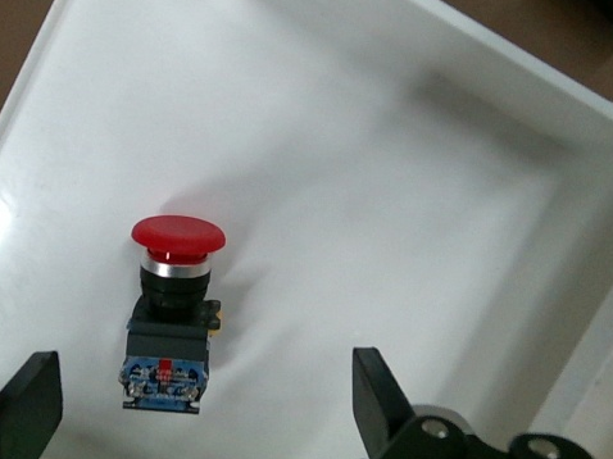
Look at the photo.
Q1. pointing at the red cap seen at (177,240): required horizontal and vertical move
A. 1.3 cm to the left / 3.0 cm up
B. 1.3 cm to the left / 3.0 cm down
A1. A

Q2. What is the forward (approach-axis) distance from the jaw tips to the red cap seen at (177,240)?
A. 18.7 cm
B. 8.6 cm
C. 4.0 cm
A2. C

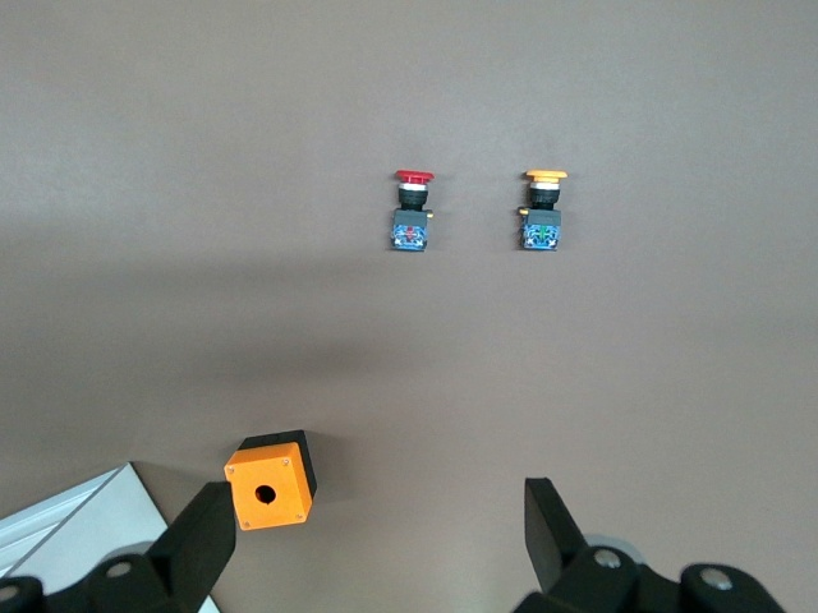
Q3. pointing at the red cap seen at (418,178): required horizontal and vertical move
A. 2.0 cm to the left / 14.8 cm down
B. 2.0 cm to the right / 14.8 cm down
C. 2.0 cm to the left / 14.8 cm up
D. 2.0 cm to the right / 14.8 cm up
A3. D

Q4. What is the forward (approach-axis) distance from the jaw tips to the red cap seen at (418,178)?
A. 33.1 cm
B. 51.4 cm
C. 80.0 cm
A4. A

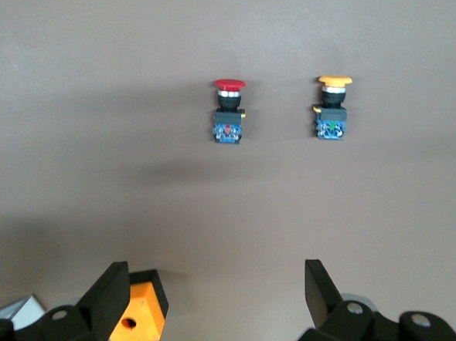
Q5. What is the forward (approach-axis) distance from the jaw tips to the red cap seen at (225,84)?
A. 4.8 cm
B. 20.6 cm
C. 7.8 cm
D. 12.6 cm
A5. B

